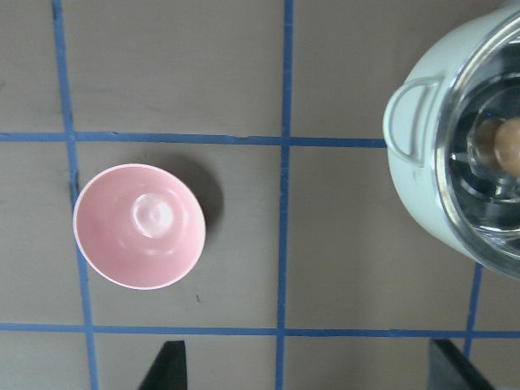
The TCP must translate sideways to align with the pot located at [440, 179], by 5.0 in right.
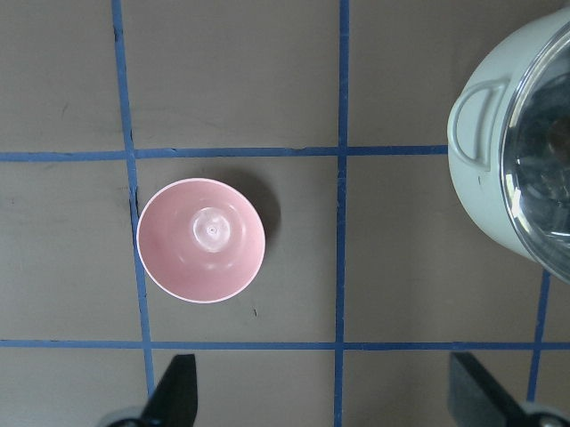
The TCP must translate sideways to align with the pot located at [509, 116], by 6.4 in right.
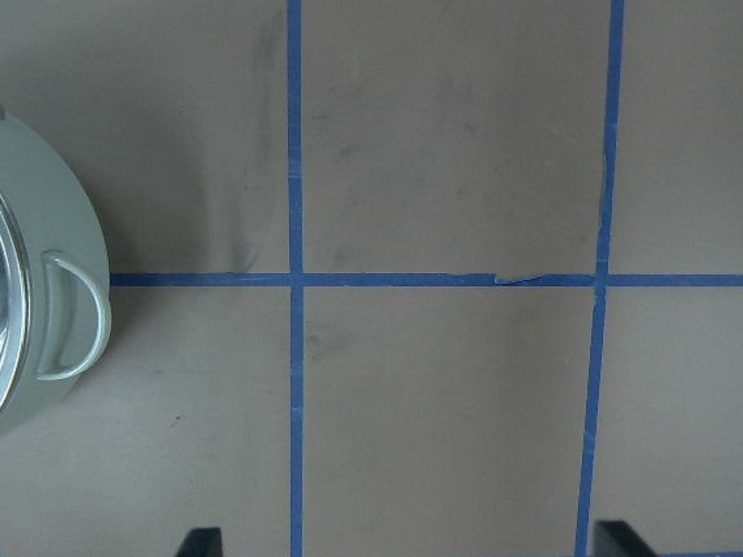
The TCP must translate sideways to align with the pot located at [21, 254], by 7.6 in left.
